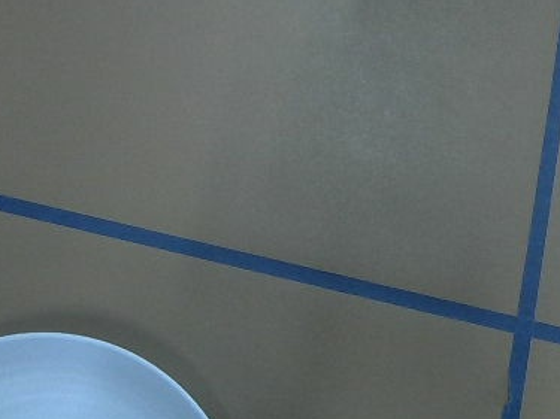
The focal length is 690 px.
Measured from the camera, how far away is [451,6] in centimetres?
46.1

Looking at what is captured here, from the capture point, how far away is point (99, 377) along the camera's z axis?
0.38 metres

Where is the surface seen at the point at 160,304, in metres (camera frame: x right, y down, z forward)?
(-0.070, 0.056, 0.407)

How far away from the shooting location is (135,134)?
0.44 metres

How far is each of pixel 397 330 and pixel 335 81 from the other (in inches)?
6.42

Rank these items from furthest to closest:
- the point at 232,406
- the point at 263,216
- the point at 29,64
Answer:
the point at 29,64 → the point at 263,216 → the point at 232,406

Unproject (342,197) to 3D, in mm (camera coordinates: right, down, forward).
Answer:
(38, -7, 424)

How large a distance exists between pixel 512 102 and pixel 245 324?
0.22m

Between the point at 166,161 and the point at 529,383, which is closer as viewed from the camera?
the point at 529,383

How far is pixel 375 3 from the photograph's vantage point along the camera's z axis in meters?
0.46

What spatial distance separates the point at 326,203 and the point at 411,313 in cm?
8.3

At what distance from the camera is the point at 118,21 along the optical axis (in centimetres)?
46.0

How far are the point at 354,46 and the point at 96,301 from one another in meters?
0.23

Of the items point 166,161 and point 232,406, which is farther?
point 166,161

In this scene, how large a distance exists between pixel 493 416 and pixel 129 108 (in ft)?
0.94

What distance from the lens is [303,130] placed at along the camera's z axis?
1.433ft

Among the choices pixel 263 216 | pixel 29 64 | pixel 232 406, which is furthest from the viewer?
pixel 29 64

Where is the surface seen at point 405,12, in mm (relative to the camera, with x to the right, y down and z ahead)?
(83, -131, 460)

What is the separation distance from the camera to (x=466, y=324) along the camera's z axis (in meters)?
0.40

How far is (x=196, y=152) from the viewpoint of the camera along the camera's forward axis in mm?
433

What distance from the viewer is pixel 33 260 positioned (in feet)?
1.36

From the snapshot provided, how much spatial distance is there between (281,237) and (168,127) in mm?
102

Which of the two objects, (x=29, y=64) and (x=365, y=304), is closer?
(x=365, y=304)
